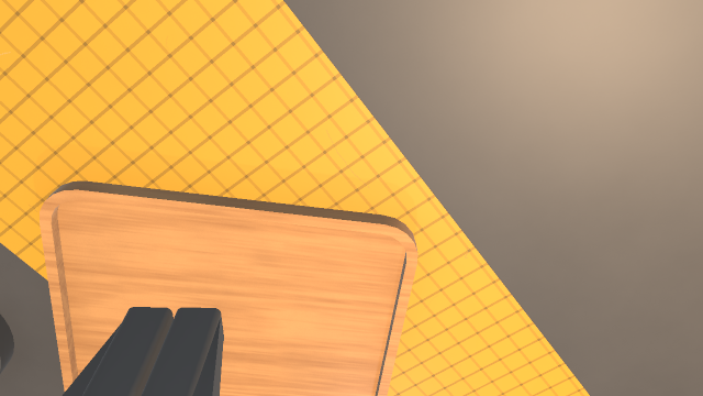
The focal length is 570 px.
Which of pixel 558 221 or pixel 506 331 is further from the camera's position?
pixel 506 331

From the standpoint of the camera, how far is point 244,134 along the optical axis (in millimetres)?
332

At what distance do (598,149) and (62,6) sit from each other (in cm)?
30.7

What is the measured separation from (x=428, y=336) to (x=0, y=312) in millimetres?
298

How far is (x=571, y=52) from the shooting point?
31.0 centimetres

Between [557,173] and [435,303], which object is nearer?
[557,173]

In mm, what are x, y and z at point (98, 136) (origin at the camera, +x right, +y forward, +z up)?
(-147, 332, 35)

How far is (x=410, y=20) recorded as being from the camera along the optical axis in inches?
11.88

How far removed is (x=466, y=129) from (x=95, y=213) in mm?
232

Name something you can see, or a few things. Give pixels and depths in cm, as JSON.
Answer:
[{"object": "tray", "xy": [244, 262], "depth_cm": 37.1}]

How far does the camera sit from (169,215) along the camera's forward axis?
0.35 meters

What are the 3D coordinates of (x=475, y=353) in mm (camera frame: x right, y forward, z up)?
(90, 414, -113)

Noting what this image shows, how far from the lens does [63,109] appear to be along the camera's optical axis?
324 mm

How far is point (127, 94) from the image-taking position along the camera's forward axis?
1.050 ft

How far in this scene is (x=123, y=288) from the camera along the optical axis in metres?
0.38

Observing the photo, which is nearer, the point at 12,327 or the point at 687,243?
the point at 687,243

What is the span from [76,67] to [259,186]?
0.12 meters

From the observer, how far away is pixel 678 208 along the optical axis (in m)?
0.36
